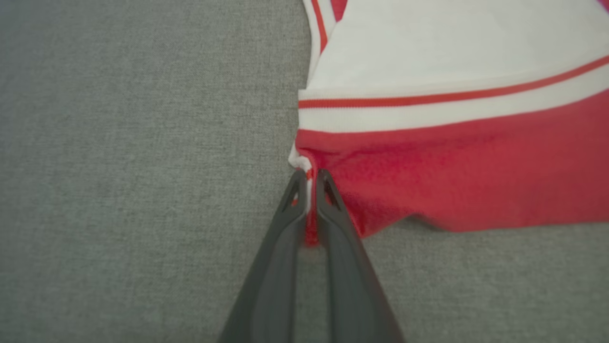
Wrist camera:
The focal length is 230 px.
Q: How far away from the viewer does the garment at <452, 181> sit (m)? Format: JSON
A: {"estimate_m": 0.092}
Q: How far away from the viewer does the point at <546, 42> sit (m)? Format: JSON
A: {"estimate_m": 0.112}
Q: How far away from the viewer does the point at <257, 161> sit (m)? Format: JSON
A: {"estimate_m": 0.105}
